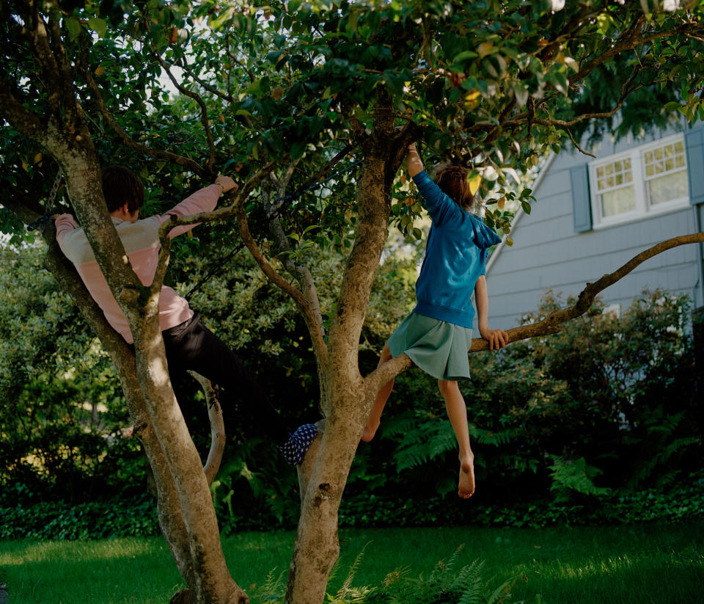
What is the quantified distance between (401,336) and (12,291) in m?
6.80

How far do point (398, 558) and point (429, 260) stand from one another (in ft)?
12.8

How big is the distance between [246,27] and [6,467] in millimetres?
9238

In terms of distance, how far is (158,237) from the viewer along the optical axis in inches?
125

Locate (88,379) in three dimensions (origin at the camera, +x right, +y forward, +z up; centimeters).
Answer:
(-368, 946, -108)

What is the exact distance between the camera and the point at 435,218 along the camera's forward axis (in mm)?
3514

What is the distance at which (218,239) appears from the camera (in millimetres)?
4578

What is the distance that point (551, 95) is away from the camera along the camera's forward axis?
11.7ft

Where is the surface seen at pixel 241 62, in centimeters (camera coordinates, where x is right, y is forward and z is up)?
(-89, 546, 193)

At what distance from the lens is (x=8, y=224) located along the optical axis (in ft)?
14.7

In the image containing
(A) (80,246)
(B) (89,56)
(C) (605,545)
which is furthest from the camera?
(C) (605,545)

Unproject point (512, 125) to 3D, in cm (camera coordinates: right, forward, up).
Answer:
(80, 338, 88)

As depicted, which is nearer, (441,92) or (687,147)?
(441,92)

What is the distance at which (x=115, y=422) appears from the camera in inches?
388

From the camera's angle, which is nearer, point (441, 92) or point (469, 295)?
point (441, 92)

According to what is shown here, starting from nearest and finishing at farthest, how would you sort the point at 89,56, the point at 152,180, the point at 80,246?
the point at 80,246 → the point at 89,56 → the point at 152,180

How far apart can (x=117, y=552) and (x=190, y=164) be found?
5399mm

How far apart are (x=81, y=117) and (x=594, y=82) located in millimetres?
7754

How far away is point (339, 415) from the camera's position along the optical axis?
296cm

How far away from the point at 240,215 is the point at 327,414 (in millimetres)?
952

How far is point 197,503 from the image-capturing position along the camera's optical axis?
280cm

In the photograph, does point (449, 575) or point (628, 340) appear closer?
point (449, 575)

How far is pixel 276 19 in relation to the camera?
3.70 m
